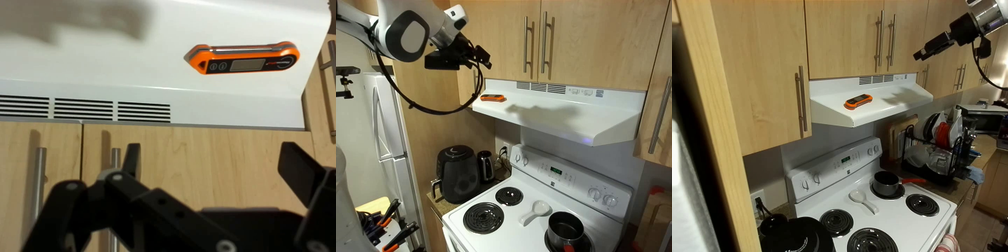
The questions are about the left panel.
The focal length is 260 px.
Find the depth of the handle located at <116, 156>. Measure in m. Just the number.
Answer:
0.332
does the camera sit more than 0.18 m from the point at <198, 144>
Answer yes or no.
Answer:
Yes
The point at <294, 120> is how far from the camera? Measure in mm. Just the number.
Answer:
465
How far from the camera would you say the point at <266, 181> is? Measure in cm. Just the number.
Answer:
41.4
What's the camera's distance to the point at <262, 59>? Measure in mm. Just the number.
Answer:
357
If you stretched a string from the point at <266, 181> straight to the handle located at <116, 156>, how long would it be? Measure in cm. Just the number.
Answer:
24.5
